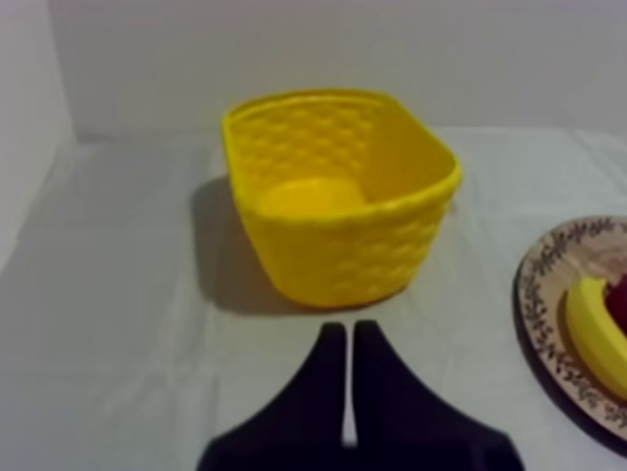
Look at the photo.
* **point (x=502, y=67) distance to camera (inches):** 25.6
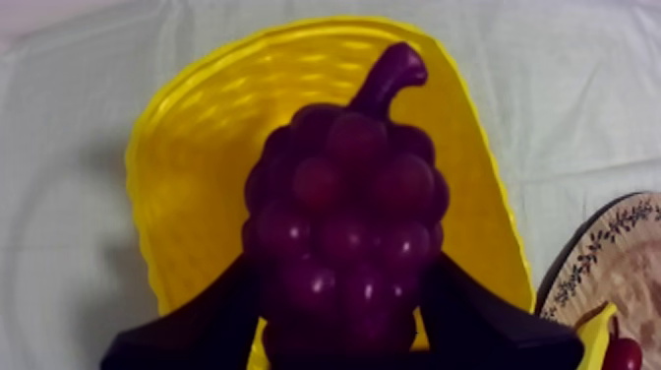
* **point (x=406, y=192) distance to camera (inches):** 4.0
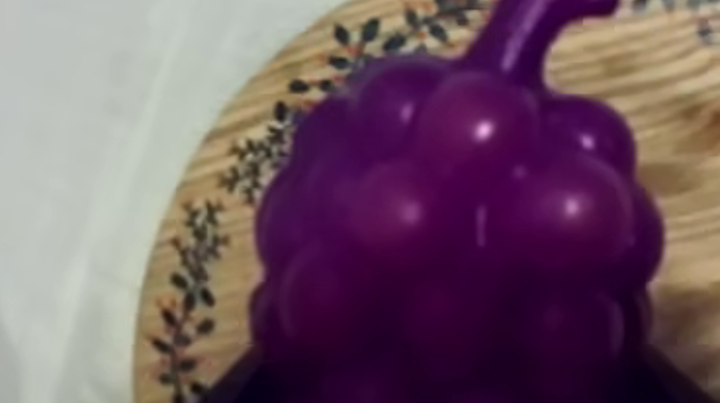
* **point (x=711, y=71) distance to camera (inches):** 9.1
